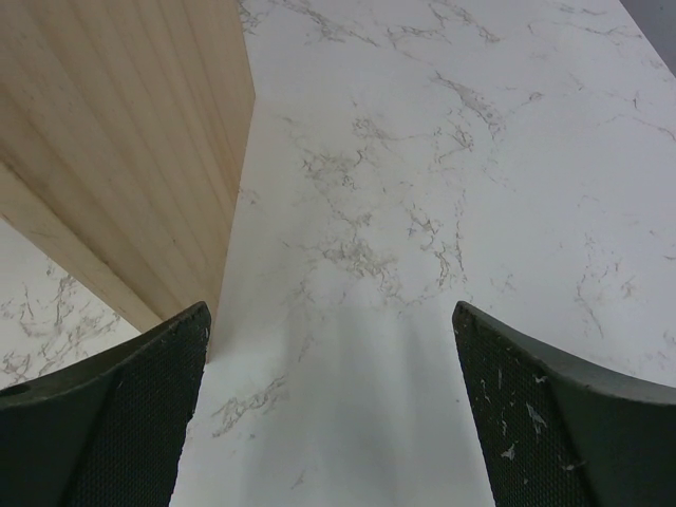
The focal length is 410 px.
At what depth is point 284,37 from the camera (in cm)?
33.5

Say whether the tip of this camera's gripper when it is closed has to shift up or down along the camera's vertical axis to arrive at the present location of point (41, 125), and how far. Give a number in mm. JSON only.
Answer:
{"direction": "up", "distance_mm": 48}

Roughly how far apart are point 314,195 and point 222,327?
96mm

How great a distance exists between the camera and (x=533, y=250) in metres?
0.23

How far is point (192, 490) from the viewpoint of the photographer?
175 millimetres

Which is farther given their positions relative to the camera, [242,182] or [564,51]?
[564,51]

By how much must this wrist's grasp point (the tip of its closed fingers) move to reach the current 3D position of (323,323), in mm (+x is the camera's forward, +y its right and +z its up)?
(64, -4, -15)

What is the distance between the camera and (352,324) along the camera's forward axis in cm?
21.3

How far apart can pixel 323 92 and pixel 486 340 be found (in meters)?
0.24

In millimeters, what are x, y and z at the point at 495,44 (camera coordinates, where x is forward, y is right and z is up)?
(328, 128, 168)

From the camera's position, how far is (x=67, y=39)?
3.63 inches

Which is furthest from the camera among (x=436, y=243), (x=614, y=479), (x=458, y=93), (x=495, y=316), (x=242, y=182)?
(x=458, y=93)

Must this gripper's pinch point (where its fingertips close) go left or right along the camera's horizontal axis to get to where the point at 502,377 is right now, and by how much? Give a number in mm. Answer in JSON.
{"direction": "right", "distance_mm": 45}

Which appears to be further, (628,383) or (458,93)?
(458,93)

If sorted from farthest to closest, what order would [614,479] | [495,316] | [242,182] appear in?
[242,182] → [495,316] → [614,479]

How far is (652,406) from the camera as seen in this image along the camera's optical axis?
0.191ft

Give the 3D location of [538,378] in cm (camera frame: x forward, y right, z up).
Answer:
(8.8, 4.4, -2.7)

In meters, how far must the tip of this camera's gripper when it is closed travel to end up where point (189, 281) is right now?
0.07

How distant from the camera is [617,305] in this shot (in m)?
0.22

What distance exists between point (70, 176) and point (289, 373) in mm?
135

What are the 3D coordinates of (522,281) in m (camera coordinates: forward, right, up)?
(0.225, 0.102, -0.015)

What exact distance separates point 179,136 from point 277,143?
12.0 cm

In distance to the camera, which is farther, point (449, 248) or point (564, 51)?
point (564, 51)

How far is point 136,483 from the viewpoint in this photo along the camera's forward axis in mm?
95

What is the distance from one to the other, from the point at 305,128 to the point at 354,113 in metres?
0.04

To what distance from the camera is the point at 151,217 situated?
139 millimetres

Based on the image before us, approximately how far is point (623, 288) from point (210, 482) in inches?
9.06
